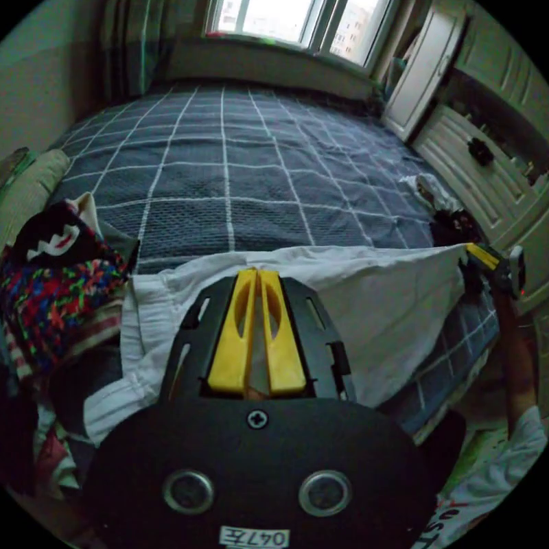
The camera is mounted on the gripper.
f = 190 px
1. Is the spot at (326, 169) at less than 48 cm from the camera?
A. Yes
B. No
B.
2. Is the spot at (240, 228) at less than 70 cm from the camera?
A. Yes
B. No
A.
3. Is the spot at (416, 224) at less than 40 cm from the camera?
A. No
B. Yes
A.
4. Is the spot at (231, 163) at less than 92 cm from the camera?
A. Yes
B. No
A.
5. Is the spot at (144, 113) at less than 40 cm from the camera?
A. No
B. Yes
A.
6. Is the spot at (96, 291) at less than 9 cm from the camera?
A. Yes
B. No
B.
